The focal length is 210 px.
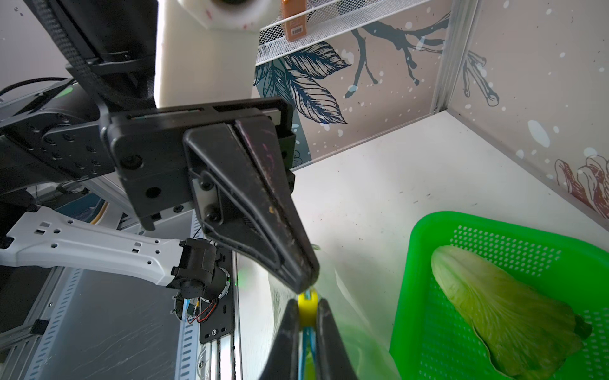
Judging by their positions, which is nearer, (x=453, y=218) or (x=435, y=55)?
(x=453, y=218)

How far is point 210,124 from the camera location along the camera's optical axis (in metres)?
0.103

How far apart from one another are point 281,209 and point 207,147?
0.138 feet

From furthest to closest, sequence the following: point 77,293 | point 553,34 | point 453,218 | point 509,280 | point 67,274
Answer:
point 67,274 → point 77,293 → point 553,34 → point 453,218 → point 509,280

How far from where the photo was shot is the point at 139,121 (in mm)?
92

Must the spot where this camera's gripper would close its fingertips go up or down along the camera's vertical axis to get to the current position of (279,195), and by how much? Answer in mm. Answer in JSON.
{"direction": "up", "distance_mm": 47}

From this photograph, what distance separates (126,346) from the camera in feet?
1.524

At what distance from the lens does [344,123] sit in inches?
26.69

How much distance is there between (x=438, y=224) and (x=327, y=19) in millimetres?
428

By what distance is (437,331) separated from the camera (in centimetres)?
35.8

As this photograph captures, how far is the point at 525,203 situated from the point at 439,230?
23.4 cm

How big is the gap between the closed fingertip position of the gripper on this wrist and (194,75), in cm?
11.8

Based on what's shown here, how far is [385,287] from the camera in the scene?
415mm

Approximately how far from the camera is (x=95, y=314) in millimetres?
529

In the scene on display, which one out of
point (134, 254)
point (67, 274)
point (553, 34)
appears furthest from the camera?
point (67, 274)

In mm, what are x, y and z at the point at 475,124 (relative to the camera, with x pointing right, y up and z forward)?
(497, 172, 623)

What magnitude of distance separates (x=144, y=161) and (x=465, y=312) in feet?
1.355

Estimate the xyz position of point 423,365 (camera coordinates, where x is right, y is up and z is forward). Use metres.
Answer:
(0.186, -0.263, 0.337)

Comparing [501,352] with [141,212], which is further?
[501,352]

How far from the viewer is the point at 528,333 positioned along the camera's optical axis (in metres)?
0.253

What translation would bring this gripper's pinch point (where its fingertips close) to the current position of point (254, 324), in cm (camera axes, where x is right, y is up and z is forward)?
(-10.5, -20.9, 34.0)

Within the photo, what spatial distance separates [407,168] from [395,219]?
15.4cm

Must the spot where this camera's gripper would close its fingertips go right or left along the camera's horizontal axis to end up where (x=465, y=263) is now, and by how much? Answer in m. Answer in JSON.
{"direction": "right", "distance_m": 0.249}

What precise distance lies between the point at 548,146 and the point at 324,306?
0.675 m

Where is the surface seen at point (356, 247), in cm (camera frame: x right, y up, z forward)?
(11.3, -12.5, 47.6)

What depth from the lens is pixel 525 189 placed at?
0.463 metres

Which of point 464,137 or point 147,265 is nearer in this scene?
point 147,265
